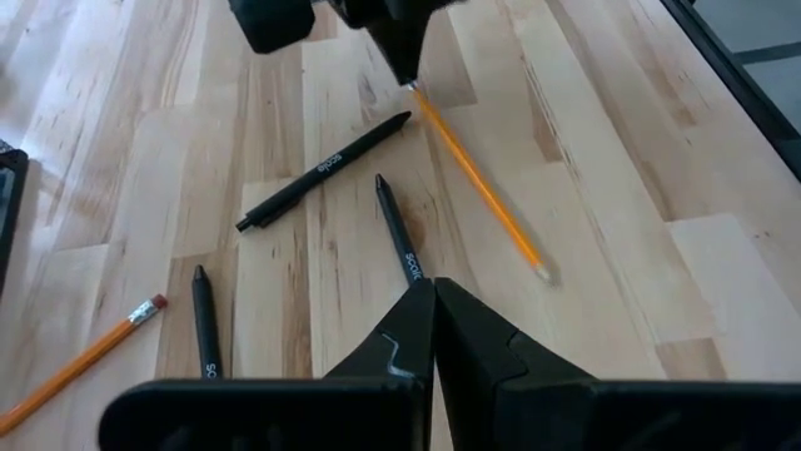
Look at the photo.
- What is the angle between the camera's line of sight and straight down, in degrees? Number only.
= 29
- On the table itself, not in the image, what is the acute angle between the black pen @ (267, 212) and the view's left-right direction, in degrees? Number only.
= 41
